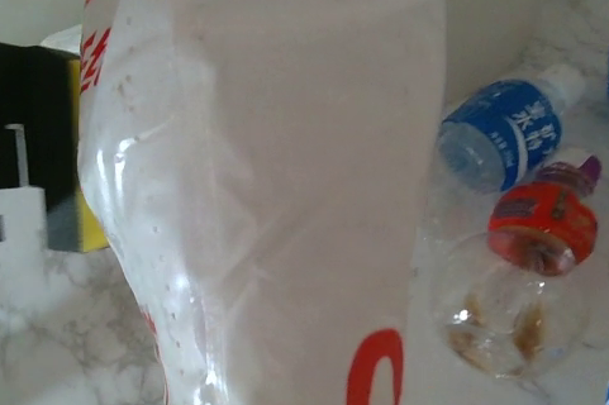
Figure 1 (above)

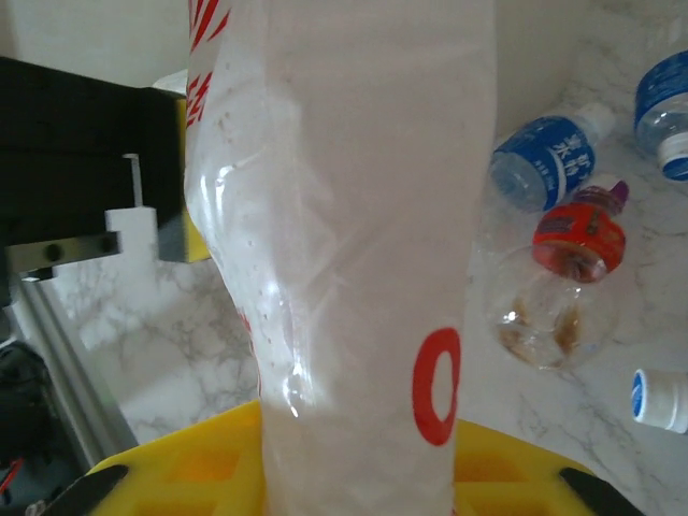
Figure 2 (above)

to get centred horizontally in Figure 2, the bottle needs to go left.
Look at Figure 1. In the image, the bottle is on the right.
